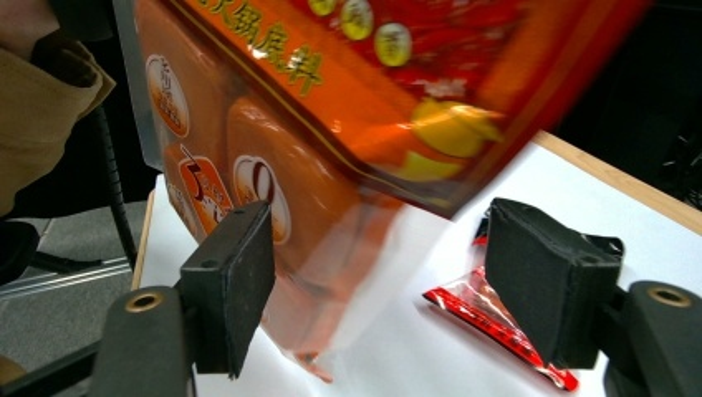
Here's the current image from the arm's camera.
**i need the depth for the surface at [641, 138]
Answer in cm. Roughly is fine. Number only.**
130

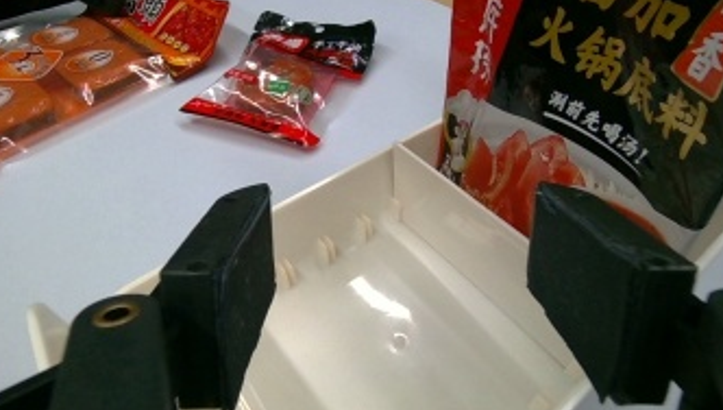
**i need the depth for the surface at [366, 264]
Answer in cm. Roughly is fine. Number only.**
26

